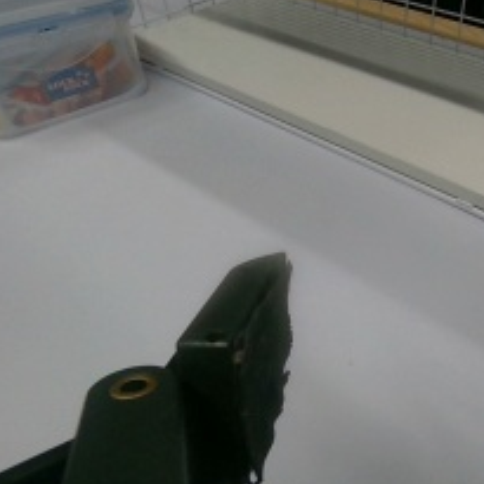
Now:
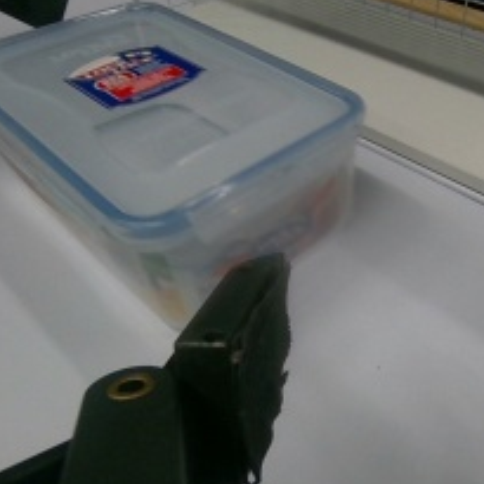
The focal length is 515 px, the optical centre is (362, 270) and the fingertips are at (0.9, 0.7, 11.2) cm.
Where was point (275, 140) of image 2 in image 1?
[253, 145]
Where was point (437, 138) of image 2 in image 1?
[407, 142]
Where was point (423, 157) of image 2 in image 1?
[391, 160]
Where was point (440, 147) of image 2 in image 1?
[409, 151]
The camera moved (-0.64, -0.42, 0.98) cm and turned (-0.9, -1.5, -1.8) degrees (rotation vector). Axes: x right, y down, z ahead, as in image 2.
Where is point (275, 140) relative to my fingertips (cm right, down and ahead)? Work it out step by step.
Same point in image 1: (253, 145)
Lens distortion: small
Corrected for the turn = (253, 145) rotated by (0.9, 1.5, 1.8) degrees = (271, 134)
Disparity in y = 134 − 140 = -6 px, too small to triangulate
Depth ≈ 20.5 cm
Right of the camera = (x − centre x) × depth ÷ focal length = (275 − 362) × 20.5 ÷ 515 = -3.5 cm
Down from the camera = (y − centre y) × depth ÷ focal length = (140 − 270) × 20.5 ÷ 515 = -5.2 cm
From the fingertips = (right, down, depth) − fingertips = (-3.5, -5.2, 20.5) − (0.9, 0.7, 11.2) = (-4.4, -5.9, 9.3) cm
Is that point where the fingertips would close? no
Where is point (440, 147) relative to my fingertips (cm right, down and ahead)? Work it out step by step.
Same point in image 1: (409, 151)
Lens distortion: small
Corrected for the turn = (409, 151) rotated by (0.9, 1.5, 1.8) degrees = (427, 144)
Disparity in x = 427 − 440 = -13 px
Pixels from centre = 427 − 362 = 65 px
Depth = (focal length × move right − pixels from centre × move ahead) ÷ disparity = (515 × (-0.64) − 65 × 0.98) ÷ (-13) = (-329.6 − 63.7) ÷ (-13) = -393.3 ÷ (-13) = 30.3 cm
Right of the camera = (x − centre x) × depth ÷ focal length = (440 − 362) × 30.3 ÷ 515 = 4.6 cm
Down from the camera = (y − centre y) × depth ÷ focal length = (147 − 270) × 30.3 ÷ 515 = -7.2 cm
From the fingertips = (right, down, depth) − fingertips = (4.6, -7.2, 30.3) − (0.9, 0.7, 11.2) = (3.7, -7.9, 19.1) cm
Is that point where the fingertips would close? no
